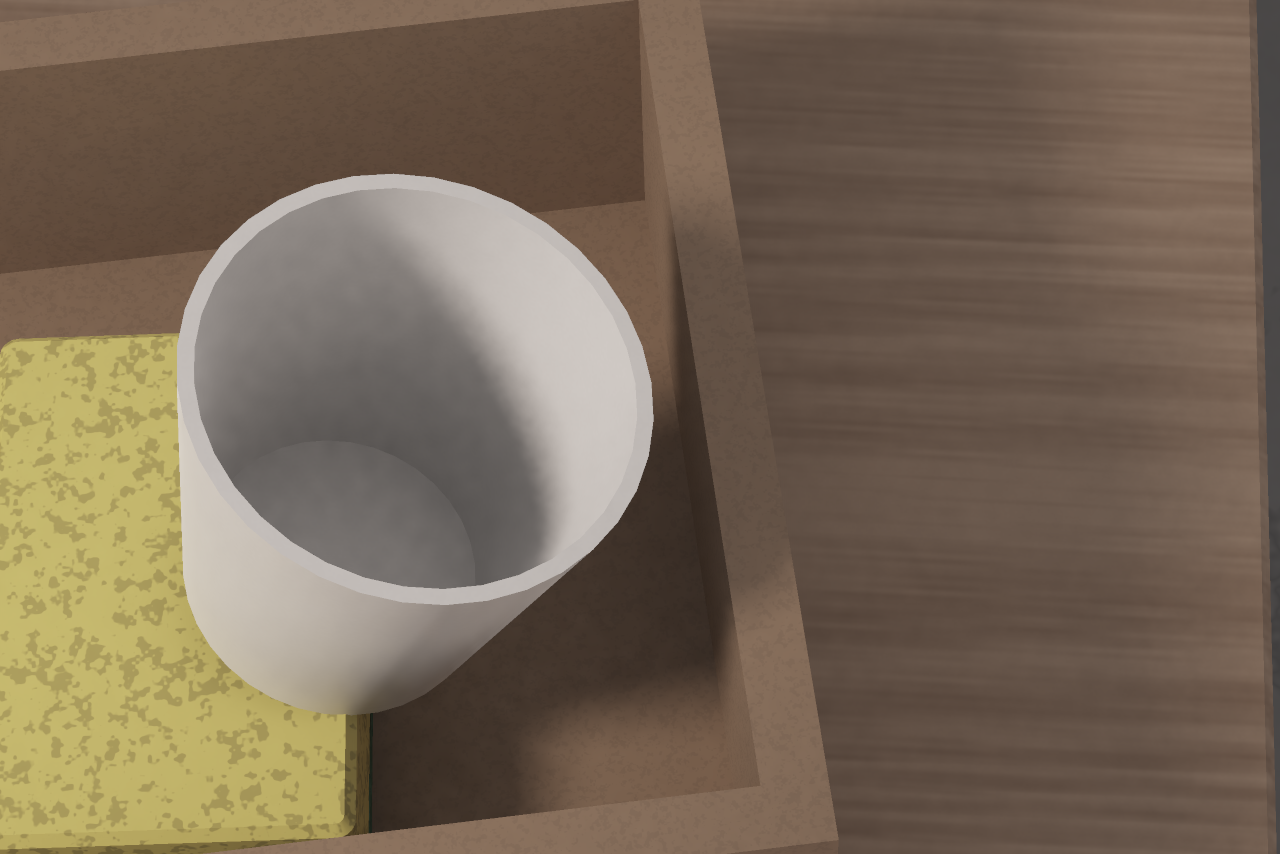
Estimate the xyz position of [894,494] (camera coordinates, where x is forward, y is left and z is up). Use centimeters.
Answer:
(75.4, -5.3, -1.4)

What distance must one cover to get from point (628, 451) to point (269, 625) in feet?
0.24

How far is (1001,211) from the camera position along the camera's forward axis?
790 millimetres

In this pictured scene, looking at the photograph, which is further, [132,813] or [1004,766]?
[1004,766]

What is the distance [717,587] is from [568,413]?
52 millimetres

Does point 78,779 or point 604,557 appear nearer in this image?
point 78,779

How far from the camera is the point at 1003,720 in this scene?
0.73 m

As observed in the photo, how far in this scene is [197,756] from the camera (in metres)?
0.68

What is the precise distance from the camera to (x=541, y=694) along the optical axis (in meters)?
0.73

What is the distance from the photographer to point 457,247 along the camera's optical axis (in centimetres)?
66.2

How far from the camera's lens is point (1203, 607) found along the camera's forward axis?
73.9 cm

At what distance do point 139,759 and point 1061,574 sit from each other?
0.639 feet

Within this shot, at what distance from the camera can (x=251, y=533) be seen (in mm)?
612

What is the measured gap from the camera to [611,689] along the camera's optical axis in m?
0.73

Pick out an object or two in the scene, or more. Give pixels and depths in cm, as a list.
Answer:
- cup [395,434]: 70.5 cm

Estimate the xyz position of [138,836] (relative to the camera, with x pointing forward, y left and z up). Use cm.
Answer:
(67.5, 9.4, -7.7)

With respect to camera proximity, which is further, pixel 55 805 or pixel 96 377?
pixel 96 377

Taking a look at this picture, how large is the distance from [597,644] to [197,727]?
0.09 meters
